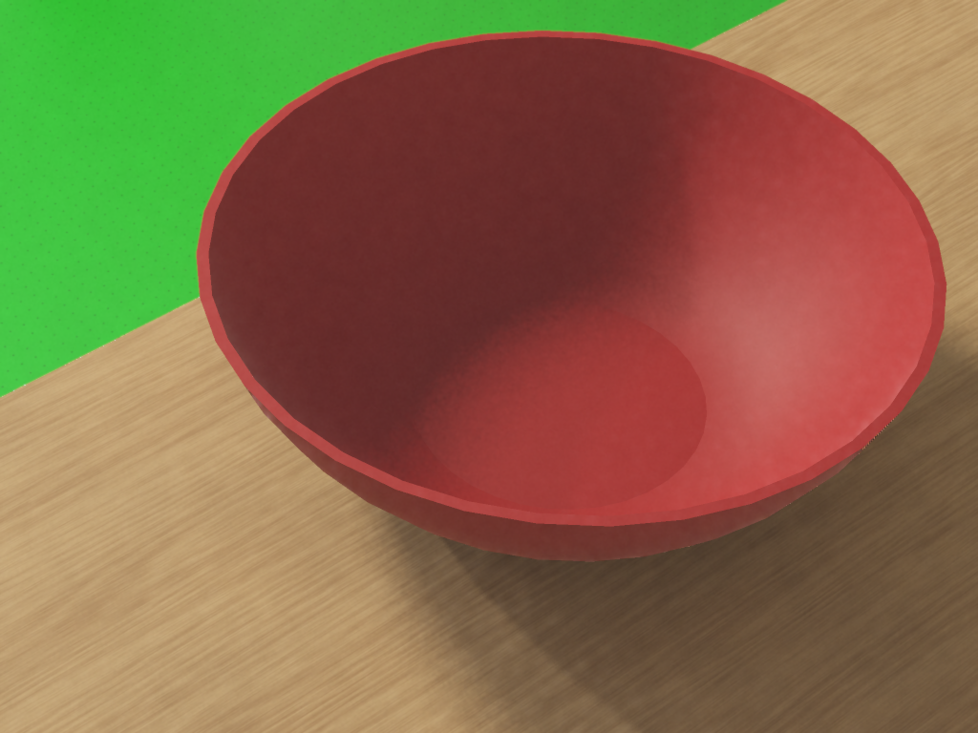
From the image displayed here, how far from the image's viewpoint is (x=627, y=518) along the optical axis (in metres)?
0.465

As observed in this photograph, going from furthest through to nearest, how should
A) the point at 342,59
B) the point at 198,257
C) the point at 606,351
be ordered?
the point at 342,59 → the point at 606,351 → the point at 198,257

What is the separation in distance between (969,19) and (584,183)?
0.588 feet

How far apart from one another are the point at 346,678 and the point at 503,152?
0.169 metres

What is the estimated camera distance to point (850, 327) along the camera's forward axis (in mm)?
553

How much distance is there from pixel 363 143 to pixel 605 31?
1431 mm

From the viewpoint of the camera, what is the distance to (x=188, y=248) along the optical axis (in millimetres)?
1745

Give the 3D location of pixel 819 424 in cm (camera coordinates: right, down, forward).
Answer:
(8.3, 1.4, 53.7)

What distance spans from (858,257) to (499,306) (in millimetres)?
99

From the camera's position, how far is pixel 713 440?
1.824ft

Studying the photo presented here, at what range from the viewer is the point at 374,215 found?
586 mm

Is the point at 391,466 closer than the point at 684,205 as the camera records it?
Yes

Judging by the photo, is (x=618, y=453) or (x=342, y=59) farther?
(x=342, y=59)

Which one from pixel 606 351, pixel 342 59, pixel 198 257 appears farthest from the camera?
pixel 342 59

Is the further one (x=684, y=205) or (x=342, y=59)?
(x=342, y=59)

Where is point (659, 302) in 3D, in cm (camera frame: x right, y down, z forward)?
(4.7, -1.8, 59.2)

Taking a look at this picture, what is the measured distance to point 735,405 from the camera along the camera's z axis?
0.564 metres

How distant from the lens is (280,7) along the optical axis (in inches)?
78.53

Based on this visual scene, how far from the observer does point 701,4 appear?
202.2cm

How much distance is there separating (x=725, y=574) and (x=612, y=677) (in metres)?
0.044

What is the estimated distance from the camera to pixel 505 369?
0.573 meters

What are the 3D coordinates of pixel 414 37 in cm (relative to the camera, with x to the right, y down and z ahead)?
(-6.9, -30.2, 196.7)

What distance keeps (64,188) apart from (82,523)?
129.9cm
